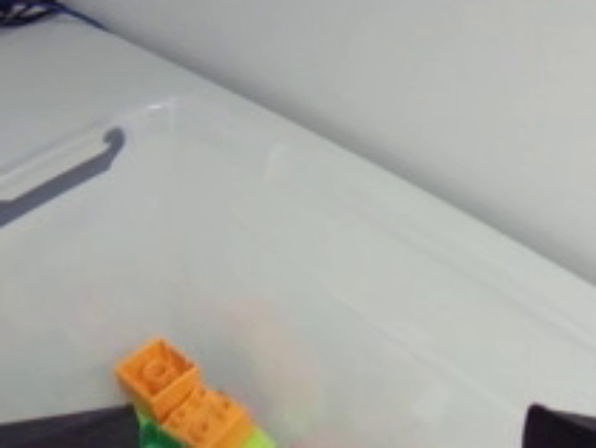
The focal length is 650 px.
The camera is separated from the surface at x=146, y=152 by 27.6 cm.
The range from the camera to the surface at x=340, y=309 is 24.8 cm.
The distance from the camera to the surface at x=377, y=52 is 51.7 cm.
